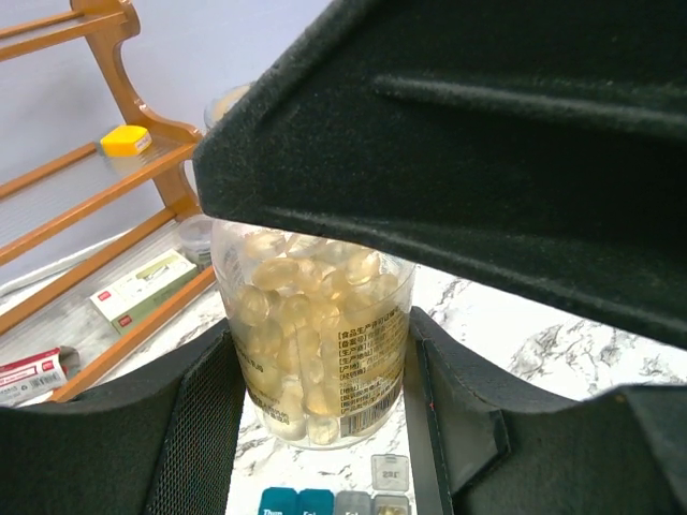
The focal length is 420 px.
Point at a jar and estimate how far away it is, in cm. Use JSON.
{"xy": [318, 306], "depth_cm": 9.2}
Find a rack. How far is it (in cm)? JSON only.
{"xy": [105, 21], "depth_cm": 41.1}
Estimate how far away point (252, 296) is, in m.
0.094
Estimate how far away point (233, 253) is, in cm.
9.3
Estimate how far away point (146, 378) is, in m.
0.084
